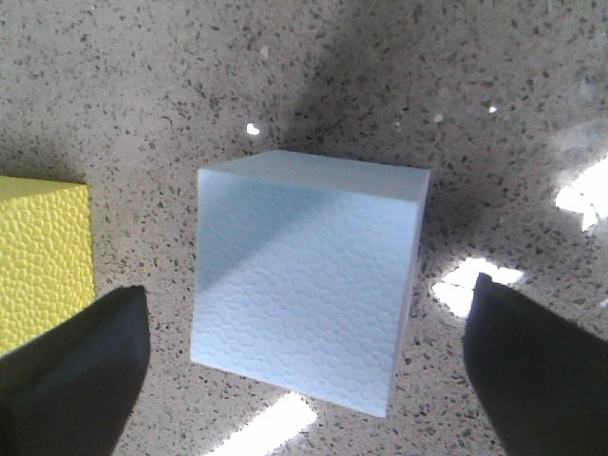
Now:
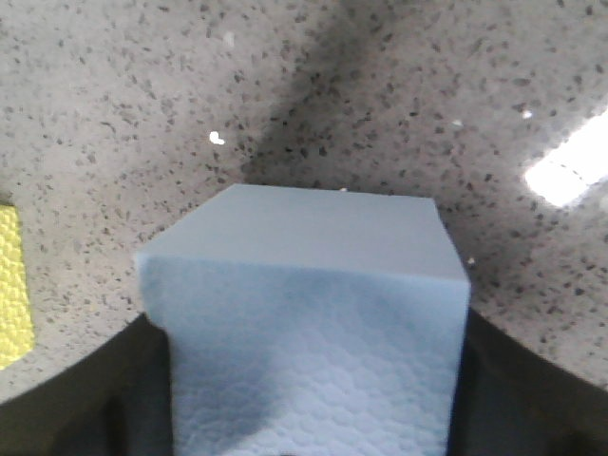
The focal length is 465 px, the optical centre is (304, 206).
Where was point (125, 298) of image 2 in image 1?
[173, 261]
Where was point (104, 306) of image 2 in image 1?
[155, 268]
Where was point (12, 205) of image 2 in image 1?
[85, 183]
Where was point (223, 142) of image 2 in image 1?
[257, 131]
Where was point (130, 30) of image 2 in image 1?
[188, 45]
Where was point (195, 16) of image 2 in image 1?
[239, 34]
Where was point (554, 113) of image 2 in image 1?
[513, 108]
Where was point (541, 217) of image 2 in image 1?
[506, 190]
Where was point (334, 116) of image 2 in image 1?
[345, 111]
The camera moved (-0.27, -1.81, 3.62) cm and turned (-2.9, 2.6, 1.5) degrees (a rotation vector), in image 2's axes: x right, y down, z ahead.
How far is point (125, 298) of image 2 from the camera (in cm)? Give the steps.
In image 1: (173, 261)
Lens distortion: small
With the camera's turn undone = (173, 261) rotated by (2.9, -2.6, -1.5) degrees = (152, 242)
Disparity in y = 242 − 298 = -56 px
Pixels from centre = 242 − 206 = 36 px
Depth = (focal length × move down − pixels from centre × move ahead) ÷ disparity = (465 × (-1.81) − 36 × 3.62) ÷ (-56) = (-841.65 − 130.32) ÷ (-56) = -971.97 ÷ (-56) = 17.4 cm
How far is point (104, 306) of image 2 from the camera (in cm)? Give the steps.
In image 1: (155, 268)
Lens distortion: small
With the camera's turn undone = (155, 268) rotated by (2.9, -2.6, -1.5) degrees = (134, 249)
Disparity in y = 249 − 306 = -57 px
Pixels from centre = 249 − 206 = 43 px
Depth = (focal length × move down − pixels from centre × move ahead) ÷ disparity = (465 × (-1.81) − 43 × 3.62) ÷ (-57) = (-841.65 − 155.66) ÷ (-57) = -997.31 ÷ (-57) = 17.5 cm
